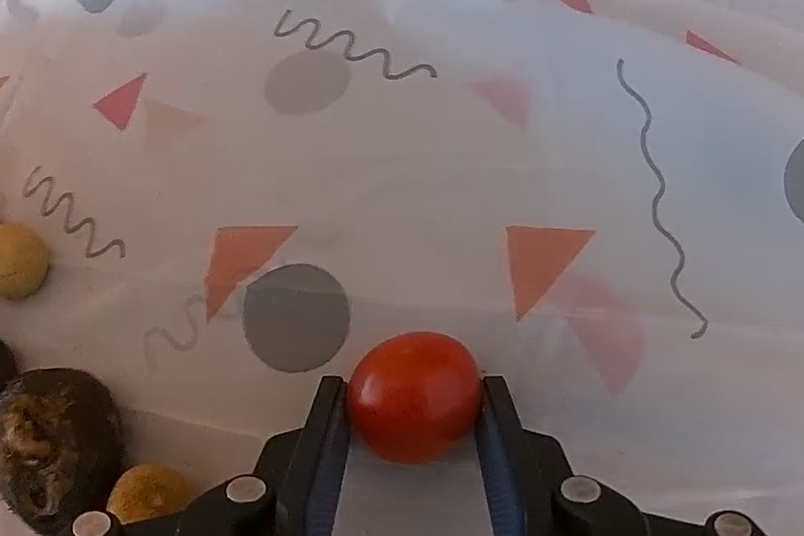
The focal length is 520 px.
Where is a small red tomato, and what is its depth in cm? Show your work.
Position in the image: (415, 393)
Endpoints: (364, 439), (466, 350)
Size in the image = √((466 − 364)² + (439 − 350)²) = 135 px
Real size ≈ 3.0 cm
Depth = focal length × real size / size in the image = 520 × 3.0 / 135 = 11.6 cm
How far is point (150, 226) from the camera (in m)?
0.151
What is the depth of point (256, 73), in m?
0.175
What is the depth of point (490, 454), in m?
0.098
